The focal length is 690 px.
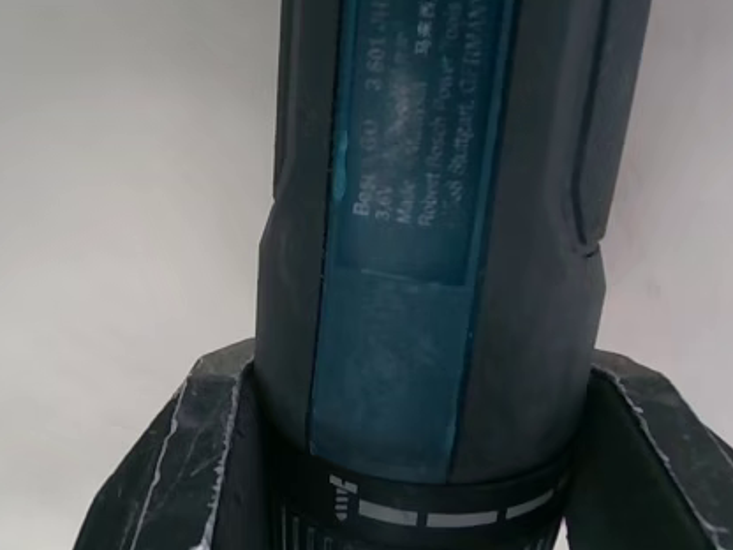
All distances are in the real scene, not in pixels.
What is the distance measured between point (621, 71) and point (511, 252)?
0.020 meters

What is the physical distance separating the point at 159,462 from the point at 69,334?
0.055m

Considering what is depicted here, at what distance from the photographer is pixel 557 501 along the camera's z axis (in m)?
0.078

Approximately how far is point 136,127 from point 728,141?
0.080m

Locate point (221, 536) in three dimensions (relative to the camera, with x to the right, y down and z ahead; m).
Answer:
(-0.013, 0.023, 0.061)

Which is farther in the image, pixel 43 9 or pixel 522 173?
pixel 43 9

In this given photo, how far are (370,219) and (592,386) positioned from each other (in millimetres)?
35

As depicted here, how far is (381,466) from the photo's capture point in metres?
0.069

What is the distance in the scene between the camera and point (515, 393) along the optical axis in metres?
0.067

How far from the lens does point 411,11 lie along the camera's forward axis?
0.059 meters

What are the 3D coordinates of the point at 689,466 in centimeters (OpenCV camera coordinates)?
(3.1, 1.8, 6.5)

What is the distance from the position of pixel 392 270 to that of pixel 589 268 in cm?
2.0

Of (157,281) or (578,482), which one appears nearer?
(578,482)

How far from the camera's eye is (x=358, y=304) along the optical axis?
0.066 meters

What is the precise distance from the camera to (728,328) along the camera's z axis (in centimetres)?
10.2

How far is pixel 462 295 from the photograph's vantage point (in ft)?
0.208

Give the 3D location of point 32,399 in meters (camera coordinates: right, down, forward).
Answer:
(-0.057, 0.021, 0.118)

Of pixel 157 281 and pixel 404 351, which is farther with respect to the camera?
pixel 157 281

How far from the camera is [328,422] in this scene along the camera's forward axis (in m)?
0.069

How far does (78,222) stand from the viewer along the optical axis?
0.105m

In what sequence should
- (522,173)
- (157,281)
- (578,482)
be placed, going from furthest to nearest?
(157,281), (578,482), (522,173)

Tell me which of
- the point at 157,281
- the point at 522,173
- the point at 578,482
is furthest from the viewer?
the point at 157,281

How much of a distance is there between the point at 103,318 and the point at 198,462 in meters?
0.053
